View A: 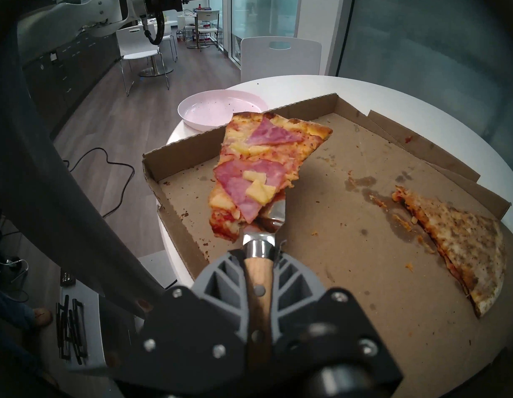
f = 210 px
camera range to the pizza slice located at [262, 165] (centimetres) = 14
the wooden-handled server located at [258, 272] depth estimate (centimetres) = 11
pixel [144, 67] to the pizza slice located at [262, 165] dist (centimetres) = 425
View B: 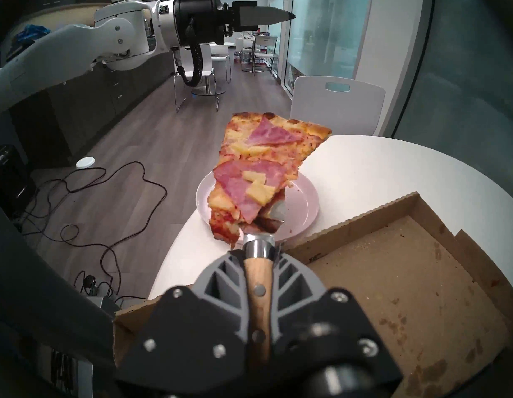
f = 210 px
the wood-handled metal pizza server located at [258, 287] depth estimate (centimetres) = 10
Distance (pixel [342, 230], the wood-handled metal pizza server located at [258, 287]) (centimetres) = 17
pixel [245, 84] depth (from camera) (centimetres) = 368
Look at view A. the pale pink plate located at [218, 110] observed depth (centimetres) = 44
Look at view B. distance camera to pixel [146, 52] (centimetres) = 27
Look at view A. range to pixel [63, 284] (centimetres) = 51
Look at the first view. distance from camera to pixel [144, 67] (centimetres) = 317
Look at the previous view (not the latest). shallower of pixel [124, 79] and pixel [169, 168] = pixel [169, 168]
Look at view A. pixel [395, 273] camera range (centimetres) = 20
